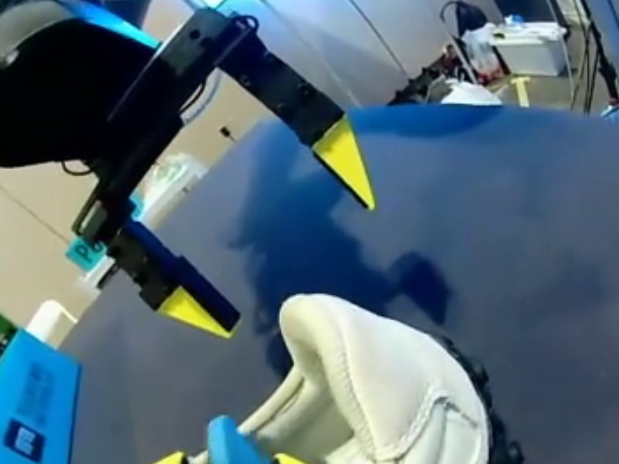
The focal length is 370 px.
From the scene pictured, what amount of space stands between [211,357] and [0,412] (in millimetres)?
309

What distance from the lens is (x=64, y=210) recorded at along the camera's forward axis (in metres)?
1.951

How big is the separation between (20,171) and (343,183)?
239.4 centimetres

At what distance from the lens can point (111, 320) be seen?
60.2cm

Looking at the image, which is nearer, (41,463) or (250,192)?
(41,463)

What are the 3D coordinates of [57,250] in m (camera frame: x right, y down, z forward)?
(-1.606, 0.050, 2.004)

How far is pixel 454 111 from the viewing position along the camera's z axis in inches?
14.57

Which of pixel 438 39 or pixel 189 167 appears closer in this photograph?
pixel 189 167

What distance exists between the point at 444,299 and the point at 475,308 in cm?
2.3

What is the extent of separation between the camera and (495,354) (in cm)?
17.1

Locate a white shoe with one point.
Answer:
(394,413)

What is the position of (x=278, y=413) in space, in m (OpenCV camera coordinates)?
(-0.009, 0.062, 0.117)

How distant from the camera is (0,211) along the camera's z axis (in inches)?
69.53

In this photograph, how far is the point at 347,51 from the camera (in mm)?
2137

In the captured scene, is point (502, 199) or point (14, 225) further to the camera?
point (14, 225)

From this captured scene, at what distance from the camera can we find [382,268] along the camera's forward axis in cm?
27.3

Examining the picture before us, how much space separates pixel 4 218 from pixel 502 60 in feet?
10.520

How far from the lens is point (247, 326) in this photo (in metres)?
0.325
